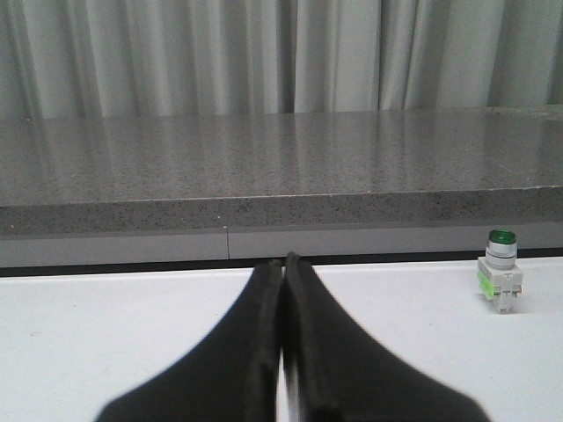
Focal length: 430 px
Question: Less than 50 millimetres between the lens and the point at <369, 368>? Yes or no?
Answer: No

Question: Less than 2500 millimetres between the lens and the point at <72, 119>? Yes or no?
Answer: Yes

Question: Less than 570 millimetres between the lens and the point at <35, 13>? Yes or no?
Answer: No

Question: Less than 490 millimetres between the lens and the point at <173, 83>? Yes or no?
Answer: No

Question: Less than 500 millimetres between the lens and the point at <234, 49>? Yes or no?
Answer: No

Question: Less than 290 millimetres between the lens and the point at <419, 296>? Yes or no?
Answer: No

